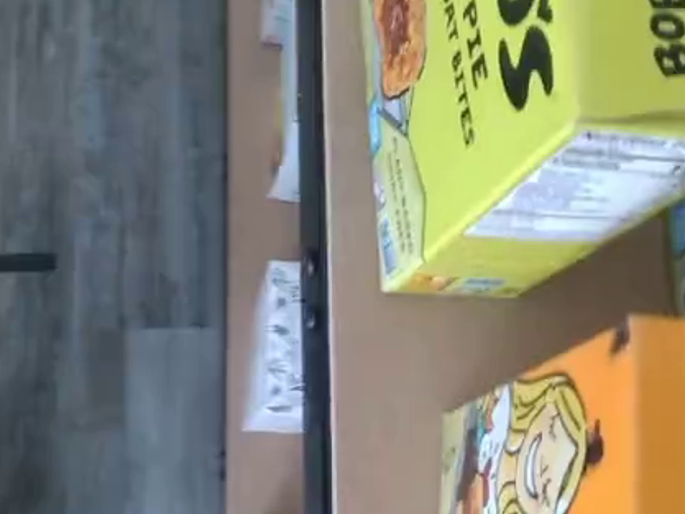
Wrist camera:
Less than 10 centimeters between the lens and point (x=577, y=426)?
Nope.
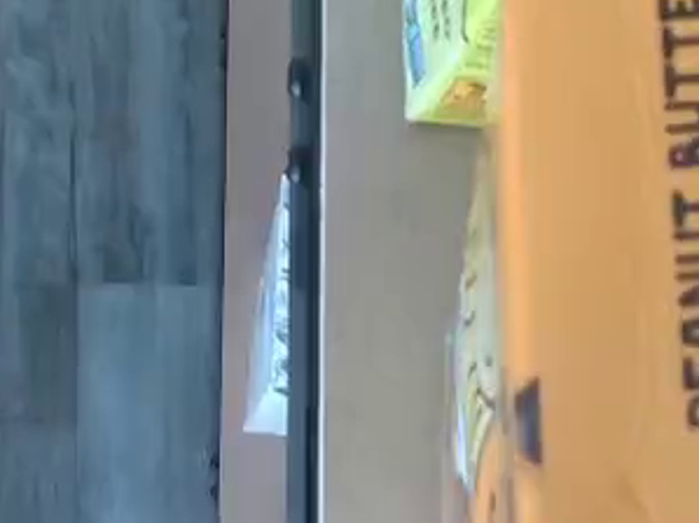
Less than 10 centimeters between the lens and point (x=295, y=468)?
Nope.
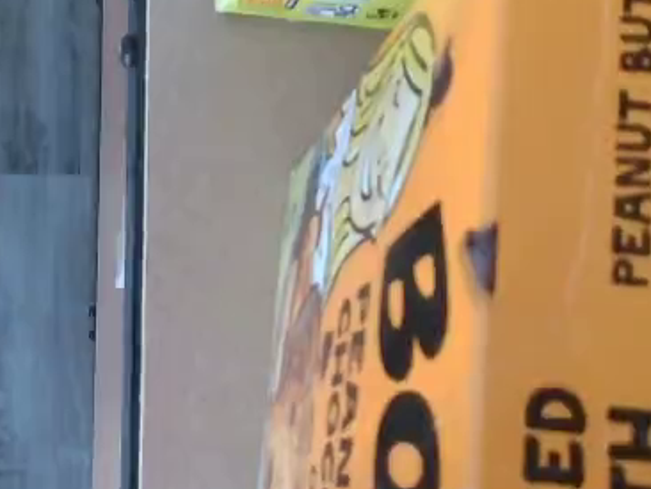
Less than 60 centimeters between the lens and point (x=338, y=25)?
Yep.
